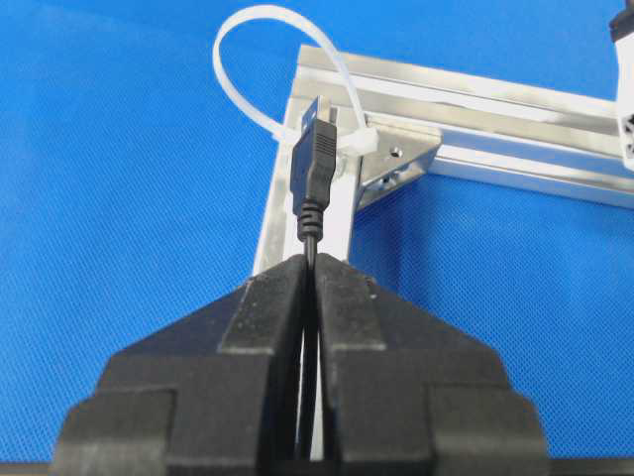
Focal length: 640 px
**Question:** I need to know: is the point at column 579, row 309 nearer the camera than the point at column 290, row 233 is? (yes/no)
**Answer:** no

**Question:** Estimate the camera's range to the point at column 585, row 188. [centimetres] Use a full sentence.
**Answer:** The range from the camera to the point at column 585, row 188 is 24.8 centimeters.

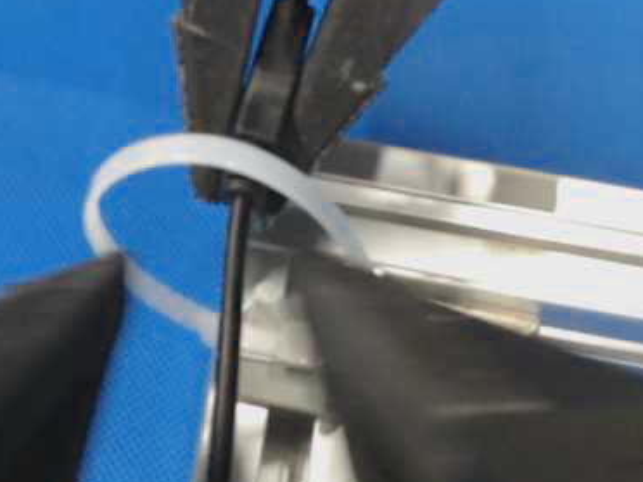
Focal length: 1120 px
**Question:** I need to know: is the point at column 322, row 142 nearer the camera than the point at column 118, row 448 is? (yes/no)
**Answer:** yes

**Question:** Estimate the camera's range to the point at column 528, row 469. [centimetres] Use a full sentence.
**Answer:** The range from the camera to the point at column 528, row 469 is 8.4 centimeters.

